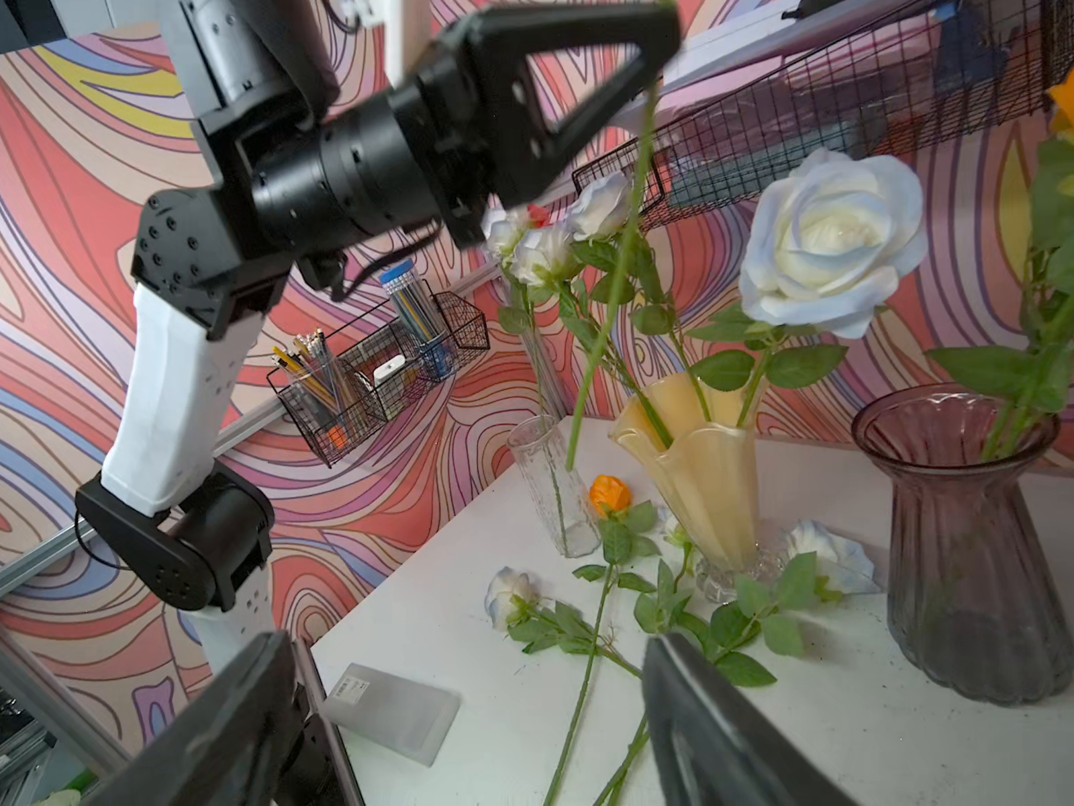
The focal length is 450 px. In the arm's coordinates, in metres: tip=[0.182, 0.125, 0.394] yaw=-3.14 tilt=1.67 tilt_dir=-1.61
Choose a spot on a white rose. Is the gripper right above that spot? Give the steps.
White rose: pixel (836, 233)
Going straight down, the gripper lands: below the picture
Offset right in the picture: about 0.188 m
Offset up in the picture: about 0.162 m
Picture right, in the arm's axes = (cos(yaw), sin(yaw)) = (cos(-3.14), sin(-3.14)) = (-1.000, -0.002)
Picture up, in the arm's axes = (-sin(yaw), cos(yaw)) = (0.002, -1.000)
Move = offset right * picture right + offset up * picture up = 0.188 * (-1.000, -0.002) + 0.162 * (0.002, -1.000) = (-0.188, -0.162) m
Goal = tip + move = (0.182, 0.125) + (-0.188, -0.162) = (-0.006, -0.037) m
Distance to move = sqrt((-0.188)^2 + (-0.162)^2) = 0.248 m
Lined up (within 0.02 m)? 0.248 >= 0.02, so no
